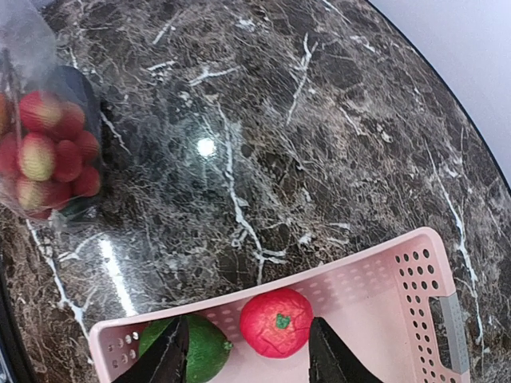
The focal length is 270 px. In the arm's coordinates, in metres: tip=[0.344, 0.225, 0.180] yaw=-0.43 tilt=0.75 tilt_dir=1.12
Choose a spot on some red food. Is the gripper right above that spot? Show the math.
Red food: pixel (275, 319)
Where the gripper would land: (247, 301)
Offset right in the picture: about 0.021 m
Offset up in the picture: about -0.014 m
Picture right, in the arm's axes = (cos(yaw), sin(yaw)) = (cos(-0.43), sin(-0.43)) = (0.909, -0.417)
Picture up, in the arm's axes = (-sin(yaw), cos(yaw)) = (0.417, 0.909)
Move = offset right * picture right + offset up * picture up = 0.021 * (0.909, -0.417) + (-0.014) * (0.417, 0.909) = (0.013, -0.021) m
Target = tip + move = (0.344, 0.225) + (0.013, -0.021) = (0.357, 0.204) m
Length of the move = sqrt(0.013^2 + (-0.021)^2) = 0.025 m
Lined up (within 0.02 m)? 0.025 >= 0.02, so no
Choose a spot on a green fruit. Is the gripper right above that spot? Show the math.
Green fruit: pixel (210, 347)
Where the gripper would land: (247, 301)
Offset right in the picture: about -0.030 m
Offset up in the picture: about -0.038 m
Picture right, in the arm's axes = (cos(yaw), sin(yaw)) = (cos(-0.43), sin(-0.43)) = (0.909, -0.417)
Picture up, in the arm's axes = (-sin(yaw), cos(yaw)) = (0.417, 0.909)
Move = offset right * picture right + offset up * picture up = -0.030 * (0.909, -0.417) + (-0.038) * (0.417, 0.909) = (-0.043, -0.022) m
Target = tip + move = (0.344, 0.225) + (-0.043, -0.022) = (0.301, 0.203) m
Length of the move = sqrt((-0.043)^2 + (-0.022)^2) = 0.048 m
Lined up (within 0.02 m)? 0.048 >= 0.02, so no
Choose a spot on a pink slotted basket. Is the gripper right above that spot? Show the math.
Pink slotted basket: pixel (371, 294)
Where the gripper would land: (247, 301)
Offset right in the picture: about 0.128 m
Offset up in the picture: about -0.007 m (as if seen from straight overhead; perspective puts the point's pixel above the landing spot)
Picture right, in the arm's axes = (cos(yaw), sin(yaw)) = (cos(-0.43), sin(-0.43)) = (0.909, -0.417)
Picture up, in the arm's axes = (-sin(yaw), cos(yaw)) = (0.417, 0.909)
Move = offset right * picture right + offset up * picture up = 0.128 * (0.909, -0.417) + (-0.007) * (0.417, 0.909) = (0.113, -0.060) m
Target = tip + move = (0.344, 0.225) + (0.113, -0.060) = (0.457, 0.165) m
Length of the move = sqrt(0.113^2 + (-0.060)^2) = 0.128 m
Lined up (within 0.02 m)? 0.128 >= 0.02, so no
